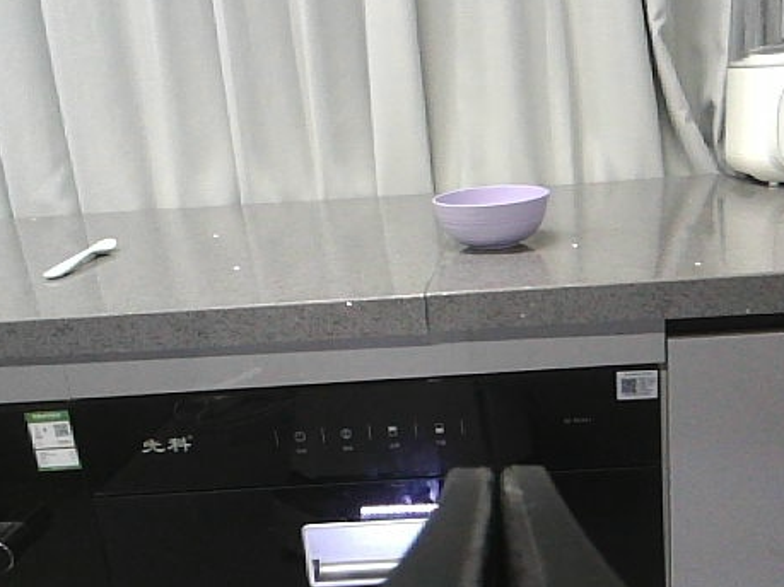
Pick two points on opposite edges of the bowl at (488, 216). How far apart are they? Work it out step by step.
Actual size ≈ 11.8 cm
Opposite edges: (436, 216), (542, 216)
Apparent size = 542 − 436 = 106 px
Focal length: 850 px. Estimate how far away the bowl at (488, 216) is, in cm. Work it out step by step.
Depth = focal length × actual size ÷ apparent size = 850 × 11.8 ÷ 106 = 94.6 cm
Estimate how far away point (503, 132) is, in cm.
139.5
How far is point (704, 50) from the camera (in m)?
1.38
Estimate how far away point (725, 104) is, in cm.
137.4
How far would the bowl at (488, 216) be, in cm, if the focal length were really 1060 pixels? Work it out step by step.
Depth = focal length × actual size ÷ apparent size = 1060 × 11.8 ÷ 106 = 118.0 cm
